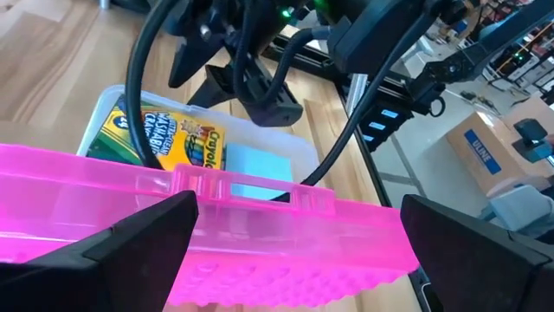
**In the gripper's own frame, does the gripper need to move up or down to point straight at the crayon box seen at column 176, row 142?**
Shift down.

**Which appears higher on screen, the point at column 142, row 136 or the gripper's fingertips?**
In the picture, the point at column 142, row 136 appears higher than the gripper's fingertips.

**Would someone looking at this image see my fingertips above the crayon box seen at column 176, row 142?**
No.

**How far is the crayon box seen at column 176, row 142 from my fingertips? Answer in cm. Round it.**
It's 19 cm.

